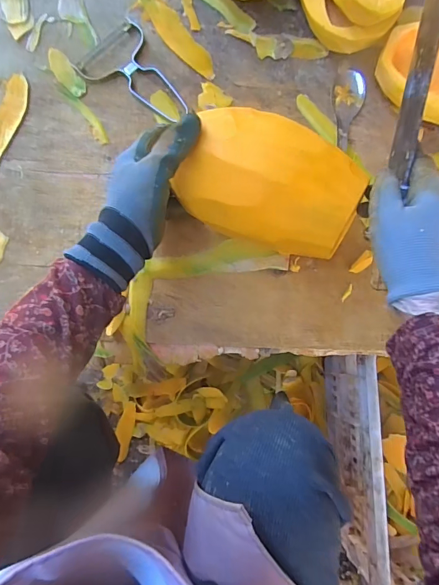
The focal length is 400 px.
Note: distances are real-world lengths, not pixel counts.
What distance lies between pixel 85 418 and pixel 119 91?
14.50 inches

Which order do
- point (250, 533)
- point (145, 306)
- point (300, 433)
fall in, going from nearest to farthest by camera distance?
point (250, 533), point (300, 433), point (145, 306)

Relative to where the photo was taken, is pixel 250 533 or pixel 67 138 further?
pixel 67 138

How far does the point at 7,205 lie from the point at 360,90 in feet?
1.433

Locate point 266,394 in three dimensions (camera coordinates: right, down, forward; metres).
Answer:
(0.081, 0.173, 0.672)

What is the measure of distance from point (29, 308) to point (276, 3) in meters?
0.474

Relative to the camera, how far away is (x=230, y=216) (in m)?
0.360

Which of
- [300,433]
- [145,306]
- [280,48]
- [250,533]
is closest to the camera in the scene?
[250,533]

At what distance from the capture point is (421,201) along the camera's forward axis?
0.322 m

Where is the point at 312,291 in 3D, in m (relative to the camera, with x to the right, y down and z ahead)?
(0.106, -0.002, 0.451)

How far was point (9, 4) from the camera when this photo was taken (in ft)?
1.550

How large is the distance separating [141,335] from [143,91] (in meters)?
0.285

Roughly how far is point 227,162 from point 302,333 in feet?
0.678

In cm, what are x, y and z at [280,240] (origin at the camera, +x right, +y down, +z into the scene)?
(5.6, -4.8, 36.3)

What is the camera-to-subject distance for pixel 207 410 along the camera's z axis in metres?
0.706

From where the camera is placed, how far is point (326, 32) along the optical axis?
445mm

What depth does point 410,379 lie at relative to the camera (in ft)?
1.068

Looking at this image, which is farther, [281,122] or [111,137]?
[111,137]

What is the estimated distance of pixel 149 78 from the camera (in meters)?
0.470

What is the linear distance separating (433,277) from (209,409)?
486 millimetres

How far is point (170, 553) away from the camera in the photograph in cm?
39.7

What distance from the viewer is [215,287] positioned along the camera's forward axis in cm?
44.4
